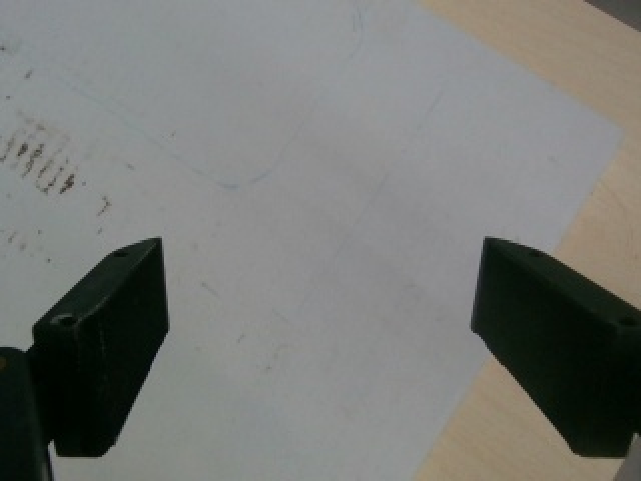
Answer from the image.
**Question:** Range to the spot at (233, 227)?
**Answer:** roughly 305 mm

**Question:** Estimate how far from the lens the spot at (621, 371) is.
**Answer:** roughly 71 mm

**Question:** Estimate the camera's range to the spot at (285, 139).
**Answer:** roughly 317 mm

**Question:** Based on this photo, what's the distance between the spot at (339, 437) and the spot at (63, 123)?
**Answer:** roughly 300 mm

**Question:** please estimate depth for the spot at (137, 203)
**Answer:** roughly 303 mm

